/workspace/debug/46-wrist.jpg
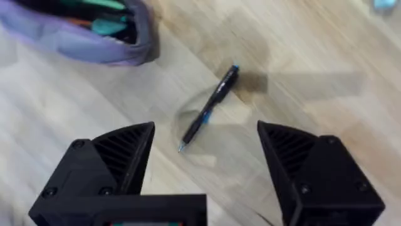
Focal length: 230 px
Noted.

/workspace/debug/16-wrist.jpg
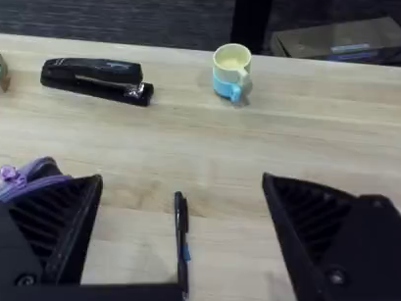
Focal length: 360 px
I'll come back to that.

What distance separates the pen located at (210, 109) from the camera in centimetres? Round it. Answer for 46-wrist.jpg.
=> Its depth is about 32 cm.
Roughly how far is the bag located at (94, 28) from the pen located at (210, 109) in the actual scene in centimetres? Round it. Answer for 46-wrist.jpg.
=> I get 18 cm.
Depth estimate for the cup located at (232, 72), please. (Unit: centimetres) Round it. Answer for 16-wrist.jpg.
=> The depth is 52 cm.
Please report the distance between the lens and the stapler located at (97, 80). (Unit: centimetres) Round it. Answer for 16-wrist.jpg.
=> 55 cm or so.
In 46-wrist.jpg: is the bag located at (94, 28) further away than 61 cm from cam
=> no
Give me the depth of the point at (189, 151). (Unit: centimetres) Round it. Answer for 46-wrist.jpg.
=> About 34 cm from the camera.
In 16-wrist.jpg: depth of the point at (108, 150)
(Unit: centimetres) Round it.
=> That's 51 cm.
